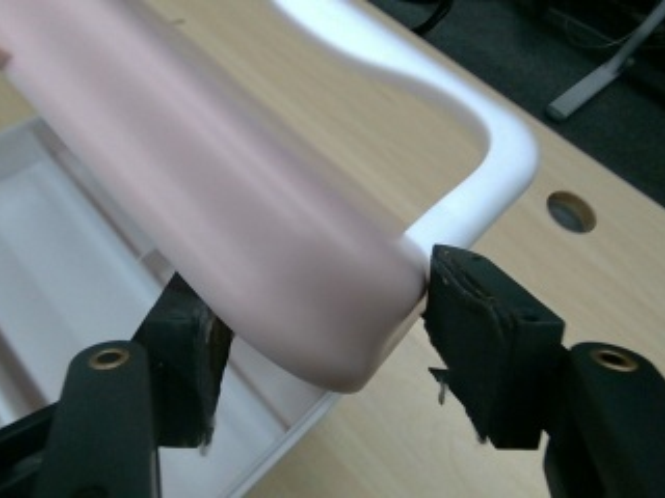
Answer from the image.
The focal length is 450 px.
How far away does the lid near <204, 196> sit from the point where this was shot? about 8.3 cm
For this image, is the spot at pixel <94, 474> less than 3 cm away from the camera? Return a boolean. false
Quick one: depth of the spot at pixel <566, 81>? about 166.5 cm
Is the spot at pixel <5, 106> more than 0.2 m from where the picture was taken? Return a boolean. true
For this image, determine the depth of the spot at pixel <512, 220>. about 43.8 cm
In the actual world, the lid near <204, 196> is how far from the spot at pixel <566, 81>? about 188.3 cm
